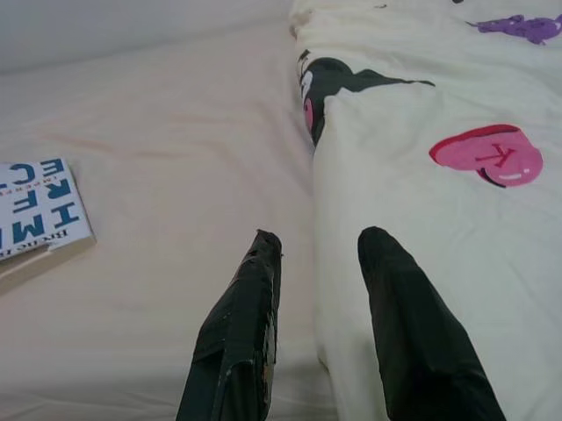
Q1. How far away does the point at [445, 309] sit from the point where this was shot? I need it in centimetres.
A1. It's roughly 7.0cm from the lens.

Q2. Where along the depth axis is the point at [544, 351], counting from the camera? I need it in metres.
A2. Somewhere near 0.169m.

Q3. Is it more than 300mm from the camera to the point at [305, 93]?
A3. Yes.

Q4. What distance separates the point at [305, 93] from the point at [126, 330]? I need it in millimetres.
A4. Looks like 321mm.

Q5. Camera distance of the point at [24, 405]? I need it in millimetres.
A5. Approximately 280mm.

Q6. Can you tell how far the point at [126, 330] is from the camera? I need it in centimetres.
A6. Around 29.0cm.

